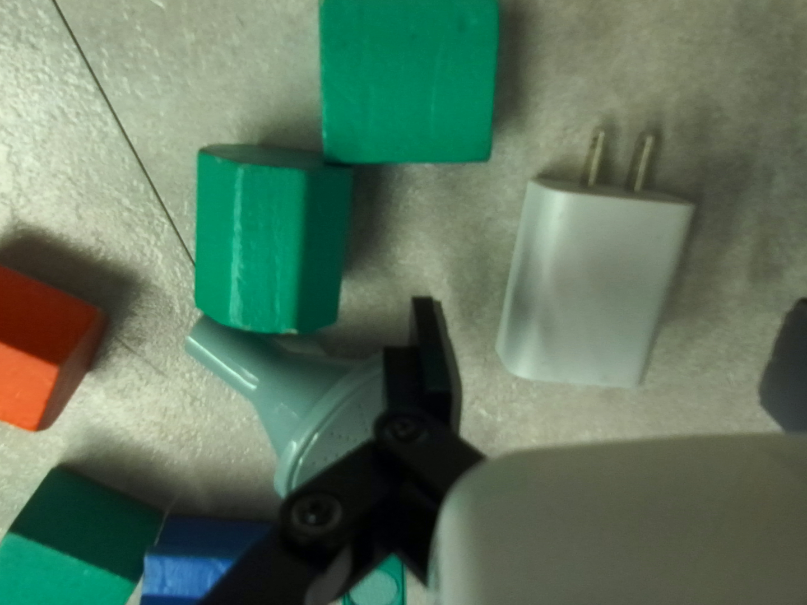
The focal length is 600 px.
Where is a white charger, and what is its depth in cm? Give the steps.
Pixel: (598, 281)
Edges: (516, 239), (675, 271)
Apparent size = sqrt((675 - 516)**2 + (271 - 239)**2) = 162 px
True size ~ 4.2 cm
Depth = focal length * true size / apparent size = 600 * 4.2 / 162 = 15.6 cm
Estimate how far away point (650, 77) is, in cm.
16.3
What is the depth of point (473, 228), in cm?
17.6
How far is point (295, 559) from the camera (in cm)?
9.2
